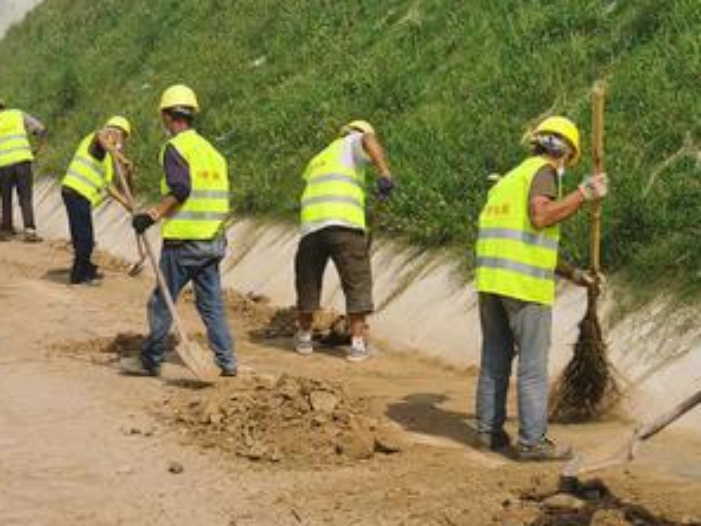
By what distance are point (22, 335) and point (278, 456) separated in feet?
13.8

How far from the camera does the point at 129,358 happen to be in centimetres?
892

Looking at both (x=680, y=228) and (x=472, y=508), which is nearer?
(x=472, y=508)

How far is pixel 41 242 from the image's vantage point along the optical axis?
16.1 m

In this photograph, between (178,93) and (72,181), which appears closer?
(178,93)

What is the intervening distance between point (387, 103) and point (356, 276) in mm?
3523

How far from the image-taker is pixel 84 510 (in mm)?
5536

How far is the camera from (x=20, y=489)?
582 centimetres

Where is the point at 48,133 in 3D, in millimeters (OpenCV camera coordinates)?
(-5516, -2357, 21380)

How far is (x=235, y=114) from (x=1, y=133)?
334 cm

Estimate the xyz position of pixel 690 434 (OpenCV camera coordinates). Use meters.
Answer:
(1.88, 0.95, 6.81)

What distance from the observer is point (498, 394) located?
670 centimetres

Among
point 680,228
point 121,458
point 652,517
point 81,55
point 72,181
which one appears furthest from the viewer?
point 81,55

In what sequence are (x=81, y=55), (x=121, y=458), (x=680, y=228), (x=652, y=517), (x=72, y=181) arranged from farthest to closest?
(x=81, y=55), (x=72, y=181), (x=680, y=228), (x=121, y=458), (x=652, y=517)

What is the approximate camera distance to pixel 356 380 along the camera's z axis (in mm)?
8451

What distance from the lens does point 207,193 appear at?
8.10 m

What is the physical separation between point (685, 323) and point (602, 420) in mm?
797

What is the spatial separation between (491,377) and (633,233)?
2.09 metres

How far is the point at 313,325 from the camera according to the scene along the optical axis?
32.1ft

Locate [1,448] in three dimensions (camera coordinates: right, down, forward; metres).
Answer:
(-1.94, 1.03, 6.52)

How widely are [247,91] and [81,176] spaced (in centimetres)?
342

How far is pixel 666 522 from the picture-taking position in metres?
5.34

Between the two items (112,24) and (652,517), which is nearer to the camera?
(652,517)
